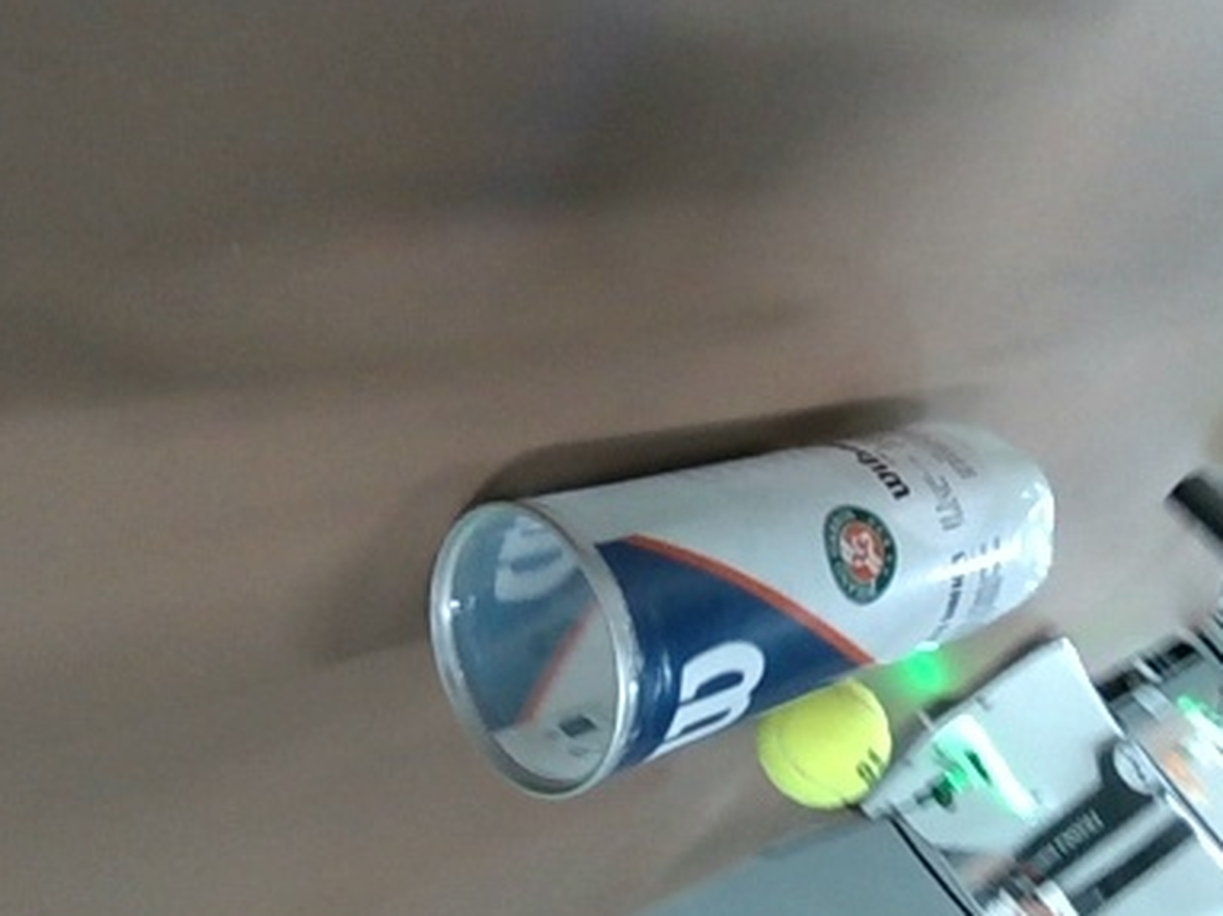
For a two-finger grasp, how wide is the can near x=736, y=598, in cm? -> Somewhere near 8.3cm.
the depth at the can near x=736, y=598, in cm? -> I'd say 31.2cm.
